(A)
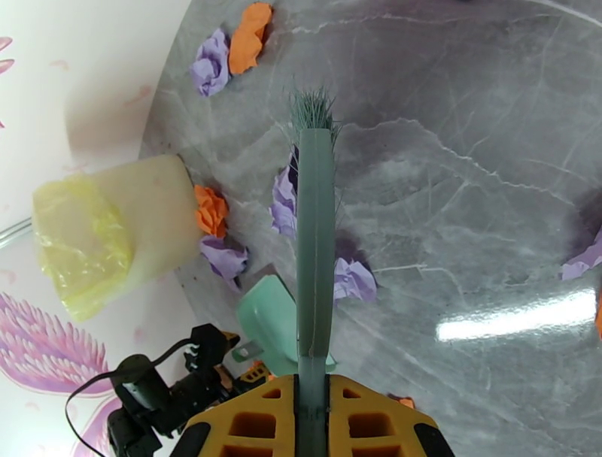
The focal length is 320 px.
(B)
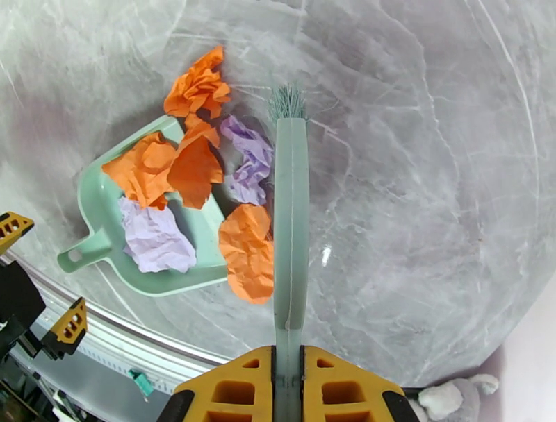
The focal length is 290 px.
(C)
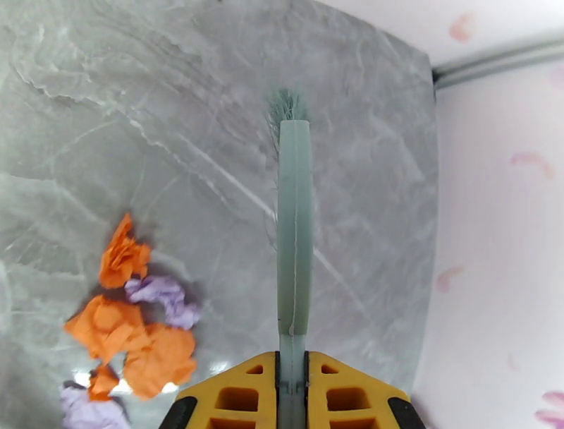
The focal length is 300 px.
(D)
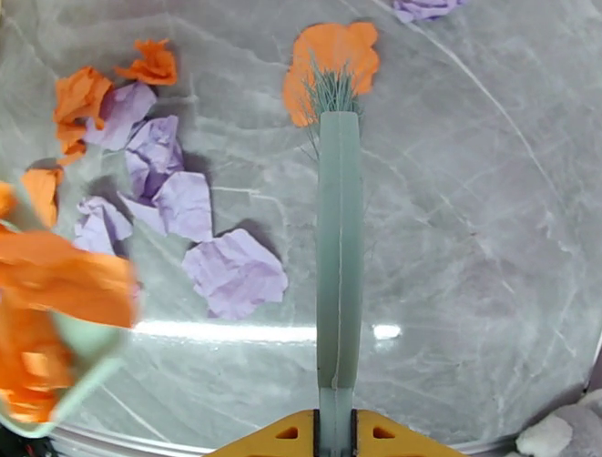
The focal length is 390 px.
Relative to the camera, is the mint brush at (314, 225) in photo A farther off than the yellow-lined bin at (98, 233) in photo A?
no
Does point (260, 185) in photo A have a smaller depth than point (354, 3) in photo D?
no
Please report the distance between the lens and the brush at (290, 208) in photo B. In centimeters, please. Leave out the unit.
7.8
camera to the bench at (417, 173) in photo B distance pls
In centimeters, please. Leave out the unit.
22.6
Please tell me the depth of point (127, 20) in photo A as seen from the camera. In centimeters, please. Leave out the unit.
28.9
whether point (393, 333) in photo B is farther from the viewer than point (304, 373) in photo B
yes
